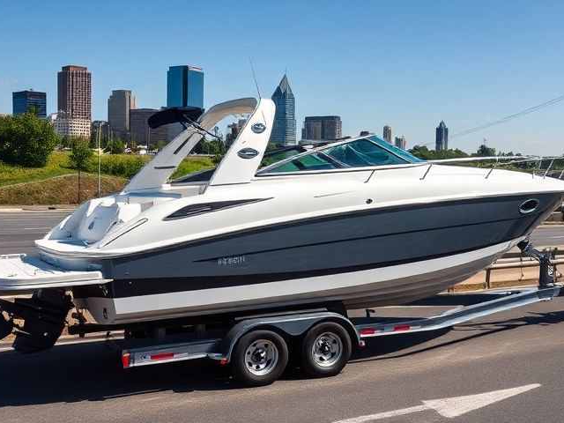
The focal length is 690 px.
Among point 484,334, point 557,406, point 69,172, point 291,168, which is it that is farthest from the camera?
point 69,172

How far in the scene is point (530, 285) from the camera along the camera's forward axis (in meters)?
13.4

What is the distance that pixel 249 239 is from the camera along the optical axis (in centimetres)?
713

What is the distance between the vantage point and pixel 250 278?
718 centimetres

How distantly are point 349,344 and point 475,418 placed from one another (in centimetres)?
170

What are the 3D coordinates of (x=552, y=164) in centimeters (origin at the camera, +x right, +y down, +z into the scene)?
(380, -66, 975)

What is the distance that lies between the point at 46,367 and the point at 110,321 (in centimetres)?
167

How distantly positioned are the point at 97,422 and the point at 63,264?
172 centimetres

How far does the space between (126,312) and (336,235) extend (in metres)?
2.37

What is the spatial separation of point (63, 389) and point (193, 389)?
1.33 metres

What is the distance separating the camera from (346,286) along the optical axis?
775 cm

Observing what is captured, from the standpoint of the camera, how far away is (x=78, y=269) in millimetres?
6748

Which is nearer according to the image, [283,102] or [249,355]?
[249,355]

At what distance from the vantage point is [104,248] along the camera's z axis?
6665 mm

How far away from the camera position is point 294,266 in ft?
24.2

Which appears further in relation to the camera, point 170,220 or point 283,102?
point 283,102

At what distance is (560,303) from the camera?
1173 cm

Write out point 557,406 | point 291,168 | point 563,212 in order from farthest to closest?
1. point 563,212
2. point 291,168
3. point 557,406

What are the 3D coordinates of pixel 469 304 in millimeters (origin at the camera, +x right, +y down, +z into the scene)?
(2669, 1325, 9885)

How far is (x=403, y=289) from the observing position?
8.25 meters

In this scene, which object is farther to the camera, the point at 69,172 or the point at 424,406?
the point at 69,172

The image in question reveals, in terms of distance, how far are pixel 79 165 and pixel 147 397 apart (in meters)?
50.3

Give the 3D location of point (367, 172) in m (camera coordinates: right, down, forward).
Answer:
(0.99, -0.46, 8.09)
